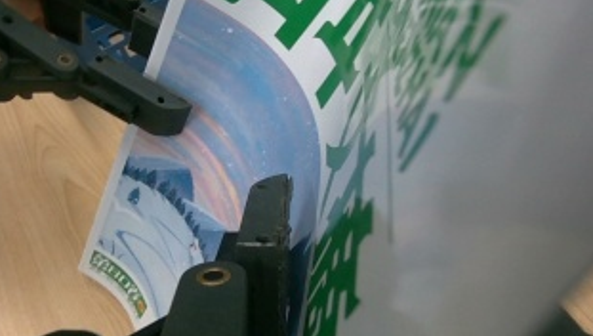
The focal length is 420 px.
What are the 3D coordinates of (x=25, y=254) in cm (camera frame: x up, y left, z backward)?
(-6.1, 18.9, -28.5)

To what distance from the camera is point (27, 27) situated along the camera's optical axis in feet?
0.518

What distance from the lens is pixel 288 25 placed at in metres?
0.145

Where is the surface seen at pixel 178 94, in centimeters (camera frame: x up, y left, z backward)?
(3.1, 5.0, -17.6)

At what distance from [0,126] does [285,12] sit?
1.066 ft

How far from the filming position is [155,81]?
182 mm

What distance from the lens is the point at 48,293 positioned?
268mm

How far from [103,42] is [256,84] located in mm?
248

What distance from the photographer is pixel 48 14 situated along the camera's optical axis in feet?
0.668

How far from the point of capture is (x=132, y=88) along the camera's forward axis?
0.163 meters

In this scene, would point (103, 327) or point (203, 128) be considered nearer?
point (203, 128)

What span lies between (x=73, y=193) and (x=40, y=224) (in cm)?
3.0

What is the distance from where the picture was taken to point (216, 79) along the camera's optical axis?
0.168 meters

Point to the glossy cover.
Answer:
(429, 146)

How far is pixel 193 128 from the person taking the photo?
177 mm

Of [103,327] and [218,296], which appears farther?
[103,327]

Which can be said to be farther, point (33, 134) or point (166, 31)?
point (33, 134)
